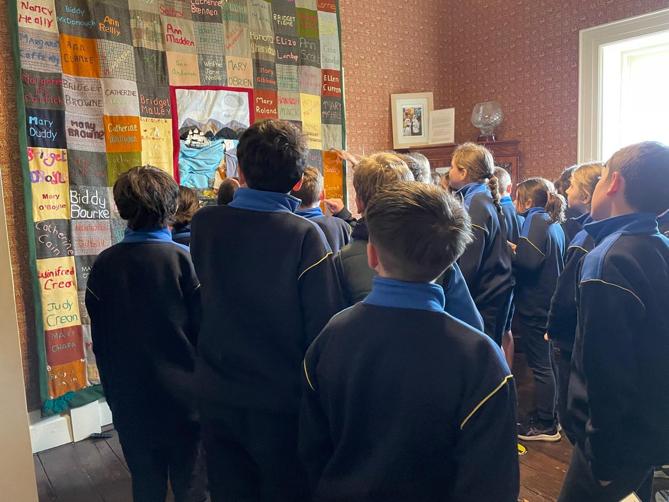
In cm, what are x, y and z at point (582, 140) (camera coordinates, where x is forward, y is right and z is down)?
(412, 199, -88)

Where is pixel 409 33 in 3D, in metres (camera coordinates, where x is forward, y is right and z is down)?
(4.66, 0.68, -1.97)

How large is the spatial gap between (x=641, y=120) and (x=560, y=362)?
3124mm

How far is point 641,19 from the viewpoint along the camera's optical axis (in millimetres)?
3734

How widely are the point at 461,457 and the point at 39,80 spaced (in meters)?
2.73

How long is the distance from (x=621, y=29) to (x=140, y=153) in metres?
3.54

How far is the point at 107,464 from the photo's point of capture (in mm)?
2490

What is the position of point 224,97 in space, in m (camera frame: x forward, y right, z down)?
(3.40, -0.72, -1.01)

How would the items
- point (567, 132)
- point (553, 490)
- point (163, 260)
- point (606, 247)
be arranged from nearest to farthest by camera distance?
point (606, 247), point (163, 260), point (553, 490), point (567, 132)

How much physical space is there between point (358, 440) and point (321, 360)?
164mm

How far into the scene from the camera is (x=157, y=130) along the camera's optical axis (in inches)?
121

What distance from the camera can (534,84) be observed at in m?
4.38

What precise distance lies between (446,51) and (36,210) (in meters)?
3.88

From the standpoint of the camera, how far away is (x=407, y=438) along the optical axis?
913mm

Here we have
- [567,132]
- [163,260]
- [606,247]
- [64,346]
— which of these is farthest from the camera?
[567,132]

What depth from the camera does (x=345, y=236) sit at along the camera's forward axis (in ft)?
7.32

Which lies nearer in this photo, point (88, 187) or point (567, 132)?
point (88, 187)

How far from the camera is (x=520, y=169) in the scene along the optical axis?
4555mm

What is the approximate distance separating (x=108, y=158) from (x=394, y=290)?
96.8 inches

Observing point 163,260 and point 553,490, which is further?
point 553,490

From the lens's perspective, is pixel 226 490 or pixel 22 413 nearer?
pixel 22 413

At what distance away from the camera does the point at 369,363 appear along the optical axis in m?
0.93

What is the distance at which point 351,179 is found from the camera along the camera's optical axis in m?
4.39
